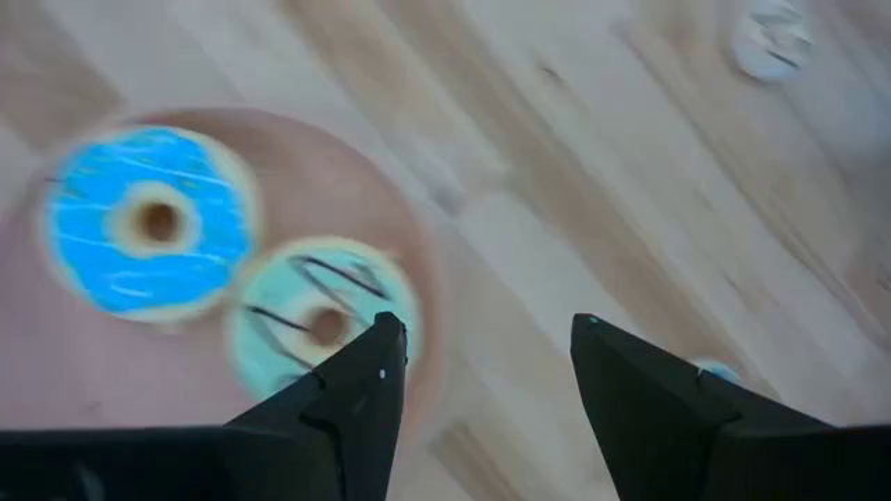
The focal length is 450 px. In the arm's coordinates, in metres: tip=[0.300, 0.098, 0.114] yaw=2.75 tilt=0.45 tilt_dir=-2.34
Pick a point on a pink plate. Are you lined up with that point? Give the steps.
Pink plate: at (405, 230)
Going straight down, the gripper lands at: (428, 302)
Error right in the image ≈ -0.011 m
Error up in the image ≈ 0.037 m
Image right, in the arm's axes = (cos(yaw), sin(yaw)) = (cos(2.75), sin(2.75)) = (-0.924, 0.382)
Image up, in the arm's axes = (-sin(yaw), cos(yaw)) = (-0.382, -0.924)
Move = error right × image right + error up × image up = -0.011 × (-0.924, 0.382) + 0.037 × (-0.382, -0.924) = (-0.004, -0.038) m
Target = tip + move = (0.300, 0.098) + (-0.004, -0.038) = (0.296, 0.060) m
Length of the move = √((-0.004)² + (-0.038)²) = 0.038 m
Lined up (within 0.02 m)? 0.038 ≥ 0.02, so no
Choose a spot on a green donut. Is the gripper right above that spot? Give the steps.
Green donut: at (323, 323)
Going straight down, the gripper lands at: (428, 302)
Error right in the image ≈ -0.048 m
Error up in the image ≈ -0.007 m
Image right, in the arm's axes = (cos(yaw), sin(yaw)) = (cos(2.75), sin(2.75)) = (-0.924, 0.382)
Image up, in the arm's axes = (-sin(yaw), cos(yaw)) = (-0.382, -0.924)
Move = error right × image right + error up × image up = -0.048 × (-0.924, 0.382) + (-0.007) × (-0.382, -0.924) = (0.047, -0.012) m
Target = tip + move = (0.300, 0.098) + (0.047, -0.012) = (0.347, 0.086) m
Length of the move = √(0.047² + (-0.012)²) = 0.049 m
Lined up (within 0.02 m)? 0.049 ≥ 0.02, so no
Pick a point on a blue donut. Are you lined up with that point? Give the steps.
Blue donut: at (151, 224)
Going straight down, the gripper lands at: (428, 302)
Error right in the image ≈ -0.116 m
Error up in the image ≈ 0.033 m
Image right, in the arm's axes = (cos(yaw), sin(yaw)) = (cos(2.75), sin(2.75)) = (-0.924, 0.382)
Image up, in the arm's axes = (-sin(yaw), cos(yaw)) = (-0.382, -0.924)
Move = error right × image right + error up × image up = -0.116 × (-0.924, 0.382) + 0.033 × (-0.382, -0.924) = (0.095, -0.075) m
Target = tip + move = (0.300, 0.098) + (0.095, -0.075) = (0.395, 0.023) m
Length of the move = √(0.095² + (-0.075)²) = 0.121 m
Lined up (within 0.02 m)? 0.121 ≥ 0.02, so no
